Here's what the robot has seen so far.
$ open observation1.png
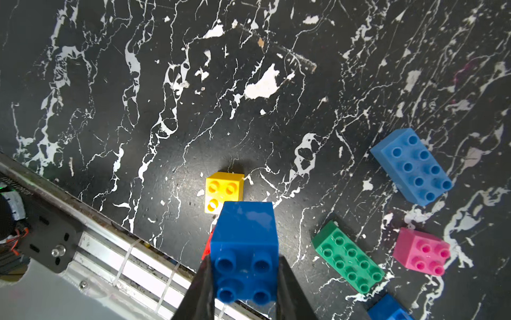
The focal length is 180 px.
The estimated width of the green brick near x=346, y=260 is 3.1 cm.
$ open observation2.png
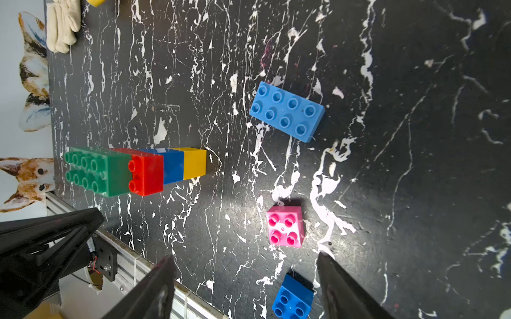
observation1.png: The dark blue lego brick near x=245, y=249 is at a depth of 8.0 cm.
